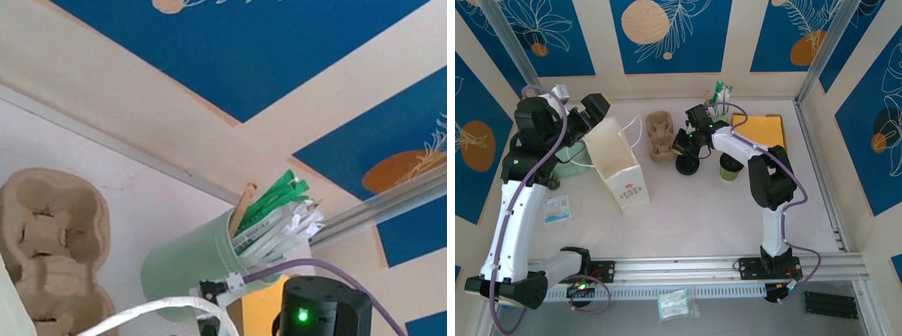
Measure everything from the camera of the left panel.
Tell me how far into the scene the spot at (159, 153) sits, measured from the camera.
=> 783 mm
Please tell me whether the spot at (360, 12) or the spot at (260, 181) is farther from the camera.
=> The spot at (260, 181)
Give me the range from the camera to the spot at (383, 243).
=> 963 mm
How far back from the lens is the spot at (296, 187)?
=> 581 mm
